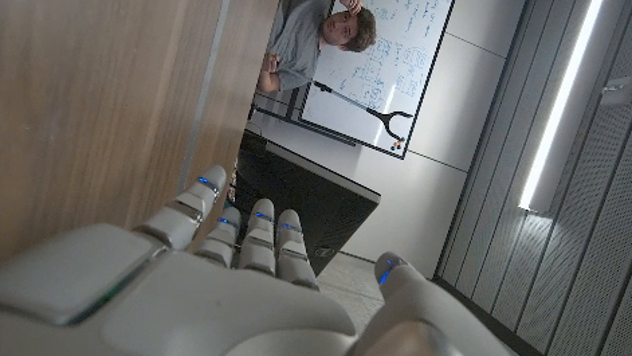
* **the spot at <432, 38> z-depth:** 2.15 m.
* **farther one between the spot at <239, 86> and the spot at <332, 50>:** The spot at <332, 50>.
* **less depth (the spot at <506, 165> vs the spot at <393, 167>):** The spot at <506, 165>.
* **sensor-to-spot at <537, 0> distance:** 2.34 m.
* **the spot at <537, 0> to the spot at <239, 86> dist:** 2.86 m.
